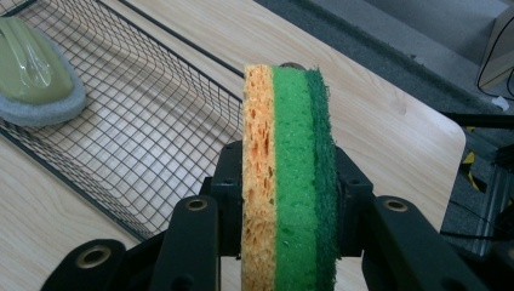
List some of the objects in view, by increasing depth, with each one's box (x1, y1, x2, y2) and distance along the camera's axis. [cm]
green scrub brush: [0, 17, 86, 126]; 24.8 cm
black wire mesh basket: [0, 0, 241, 240]; 30.2 cm

